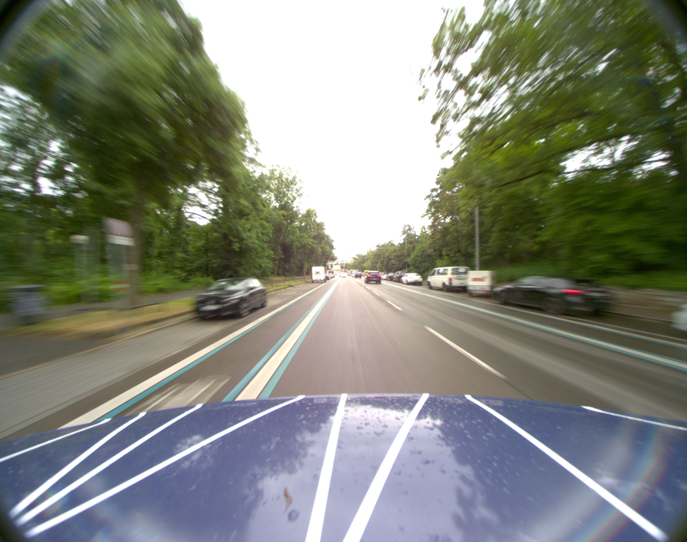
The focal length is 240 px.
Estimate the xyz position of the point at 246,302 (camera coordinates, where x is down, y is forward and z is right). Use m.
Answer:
(1.06, 8.93, -3.65)

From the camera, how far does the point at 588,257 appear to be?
39.0 ft

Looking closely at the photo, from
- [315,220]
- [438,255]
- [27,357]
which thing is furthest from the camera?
[315,220]

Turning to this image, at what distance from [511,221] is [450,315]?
523 inches

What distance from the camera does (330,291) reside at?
20456 mm

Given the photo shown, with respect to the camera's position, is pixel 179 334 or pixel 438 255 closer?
pixel 179 334

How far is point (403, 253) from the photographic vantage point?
44.1m

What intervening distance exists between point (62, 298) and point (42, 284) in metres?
10.8

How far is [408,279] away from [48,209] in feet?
117

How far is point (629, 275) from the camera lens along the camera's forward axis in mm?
11527

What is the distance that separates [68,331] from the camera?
6144 mm

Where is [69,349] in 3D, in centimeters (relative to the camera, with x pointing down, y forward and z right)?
(174, 552, -629)

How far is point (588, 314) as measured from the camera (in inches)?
323

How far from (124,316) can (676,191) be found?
2238cm

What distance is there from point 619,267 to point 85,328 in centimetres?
2002

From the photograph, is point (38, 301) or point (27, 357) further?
point (38, 301)

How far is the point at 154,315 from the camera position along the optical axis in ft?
26.9

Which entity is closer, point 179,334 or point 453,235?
point 179,334

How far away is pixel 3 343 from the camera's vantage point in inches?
220

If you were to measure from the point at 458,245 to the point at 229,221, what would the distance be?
2244cm

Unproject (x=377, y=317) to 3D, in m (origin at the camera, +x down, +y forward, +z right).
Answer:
(1.56, 8.56, 1.14)

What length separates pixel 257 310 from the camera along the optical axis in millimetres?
11054

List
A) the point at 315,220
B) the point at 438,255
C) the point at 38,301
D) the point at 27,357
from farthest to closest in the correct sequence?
the point at 315,220 > the point at 438,255 > the point at 38,301 > the point at 27,357
